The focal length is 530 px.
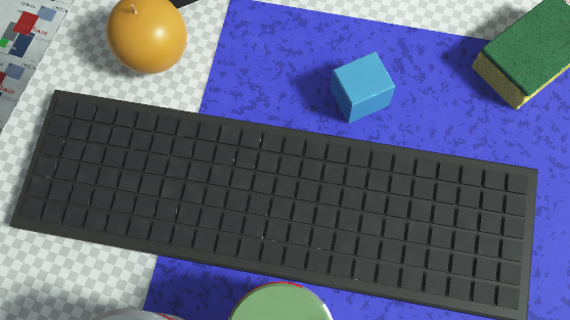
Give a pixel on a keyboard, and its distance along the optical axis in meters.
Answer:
(285, 203), 0.441 meters

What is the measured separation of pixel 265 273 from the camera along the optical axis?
427 mm

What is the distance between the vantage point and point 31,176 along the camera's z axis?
46.1 cm

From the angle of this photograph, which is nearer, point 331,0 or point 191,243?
point 191,243

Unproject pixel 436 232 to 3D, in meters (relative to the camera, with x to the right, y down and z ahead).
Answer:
(0.124, 0.059, 0.428)

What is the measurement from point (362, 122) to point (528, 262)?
18.2cm

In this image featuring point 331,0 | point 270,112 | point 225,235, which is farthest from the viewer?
point 331,0

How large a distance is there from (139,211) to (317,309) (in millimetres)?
187

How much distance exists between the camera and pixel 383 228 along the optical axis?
1.424 ft

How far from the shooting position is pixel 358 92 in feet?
1.461

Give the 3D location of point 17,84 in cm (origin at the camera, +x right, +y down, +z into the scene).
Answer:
(-70.9, -20.0, 142.0)

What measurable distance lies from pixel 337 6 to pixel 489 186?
8.83 inches

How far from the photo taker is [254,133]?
0.463 metres

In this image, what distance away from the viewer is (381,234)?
0.432m

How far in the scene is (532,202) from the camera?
0.436m

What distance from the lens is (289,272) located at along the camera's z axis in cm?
42.5

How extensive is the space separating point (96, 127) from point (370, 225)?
0.254 metres

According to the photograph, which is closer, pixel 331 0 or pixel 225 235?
pixel 225 235
